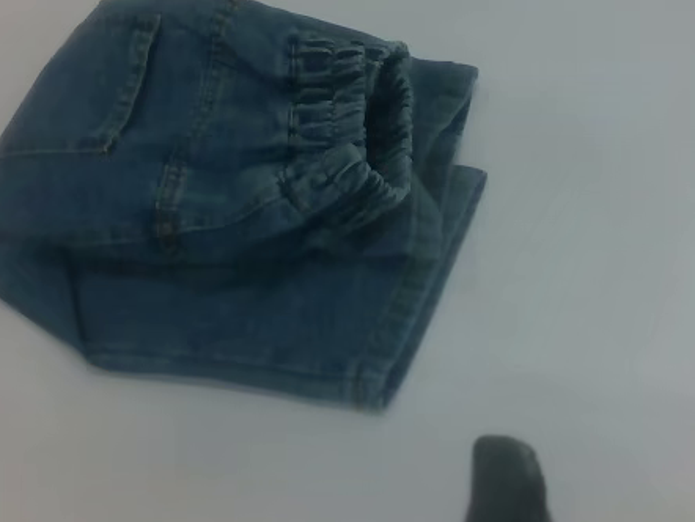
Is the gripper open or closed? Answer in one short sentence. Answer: It can't be told from this photo, as only one dark, blurry tip is in view.
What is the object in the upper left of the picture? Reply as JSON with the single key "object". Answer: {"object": "folded denim pants"}
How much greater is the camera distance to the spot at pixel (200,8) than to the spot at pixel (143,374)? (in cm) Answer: 9.5 centimetres
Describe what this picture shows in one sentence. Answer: A folded pair of blue denim pants with a gathered elastic waistband lies on a plain pale surface, with a dark, blurry tip poking in at the bottom edge.
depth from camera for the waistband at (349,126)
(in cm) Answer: 54.4 centimetres
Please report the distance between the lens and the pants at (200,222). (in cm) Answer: 52.4 centimetres
